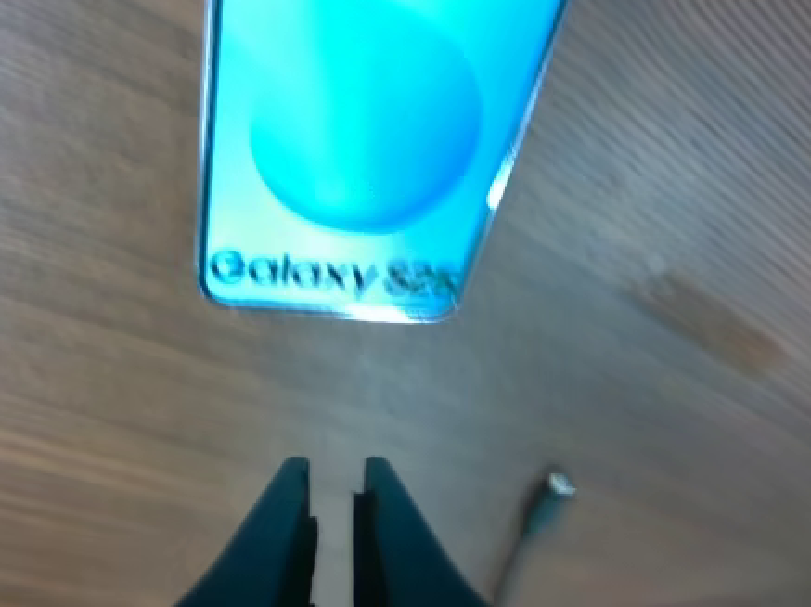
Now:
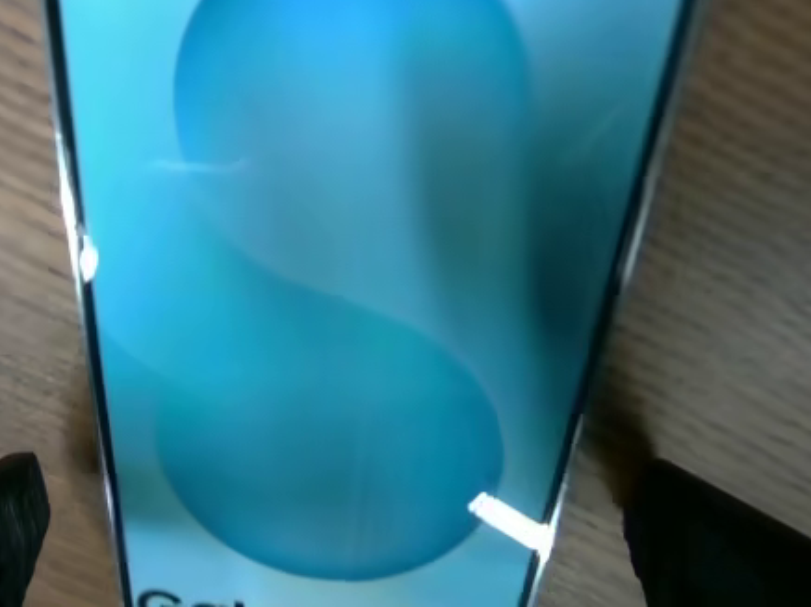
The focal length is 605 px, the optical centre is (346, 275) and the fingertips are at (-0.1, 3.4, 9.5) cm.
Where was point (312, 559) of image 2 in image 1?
[344, 213]
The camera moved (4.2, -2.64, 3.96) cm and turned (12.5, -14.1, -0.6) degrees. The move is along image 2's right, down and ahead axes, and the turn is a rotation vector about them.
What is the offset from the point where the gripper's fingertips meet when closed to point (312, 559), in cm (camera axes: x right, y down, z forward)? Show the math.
Same point in image 1: (344, 213)
Lens distortion: small
Without the rotation = (344, 213) rotated by (-12.5, 14.1, 0.6) degrees = (497, 347)
Disparity in y = 347 - 559 = -212 px
Pixels from centre = 347 - 275 = 72 px
Depth = (focal length * move down - pixels from centre * move ahead) / disparity = (605 * (-2.64) - 72 * 3.96) / (-212) = (-1597.2 - 285.12) / (-212) = -1882.32 / (-212) = 8.9 cm
Right of the camera = (x - centre x) * depth / focal length = (312 - 346) * 8.9 / 605 = -0.5 cm
Down from the camera = (y - centre y) * depth / focal length = (559 - 275) * 8.9 / 605 = 4.2 cm
From the fingertips = (right, down, depth) - fingertips = (-0.5, 4.2, 8.9) - (-0.1, 3.4, 9.5) = (-0.4, 0.8, -0.6) cm
Between the fingers? yes
